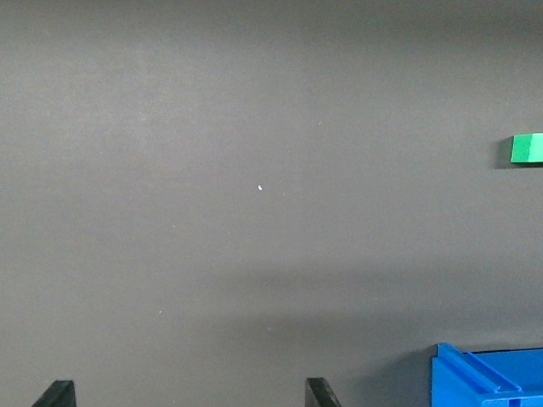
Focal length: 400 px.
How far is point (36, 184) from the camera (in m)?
0.547
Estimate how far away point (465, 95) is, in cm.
52.3
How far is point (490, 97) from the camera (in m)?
0.523
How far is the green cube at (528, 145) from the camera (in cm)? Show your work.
Real size ≈ 3.8 cm
Edge pixels: (528, 133), (528, 163)
Apparent size = 163 − 133 = 30 px
Depth = focal length × real size ÷ apparent size = 400 × 3.8 ÷ 30 = 50.7 cm
